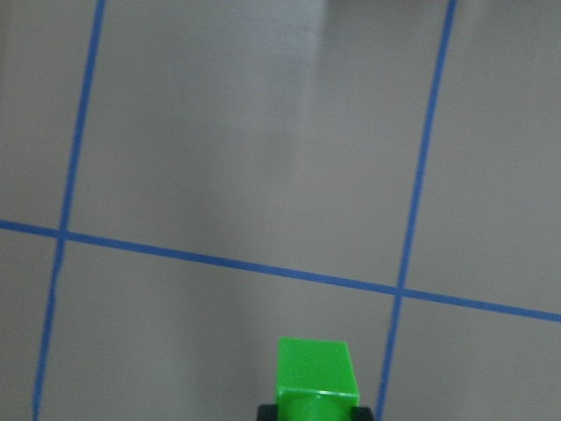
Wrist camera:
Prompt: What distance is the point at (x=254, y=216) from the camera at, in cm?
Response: 47.9 centimetres

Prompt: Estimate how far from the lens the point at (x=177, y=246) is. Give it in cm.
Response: 47.4 centimetres

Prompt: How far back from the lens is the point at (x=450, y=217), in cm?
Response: 49.7 centimetres

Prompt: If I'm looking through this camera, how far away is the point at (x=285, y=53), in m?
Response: 0.476 metres

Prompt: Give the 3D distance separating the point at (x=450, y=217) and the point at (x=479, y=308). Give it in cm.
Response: 12.0 centimetres

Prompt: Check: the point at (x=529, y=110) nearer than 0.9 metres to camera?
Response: yes

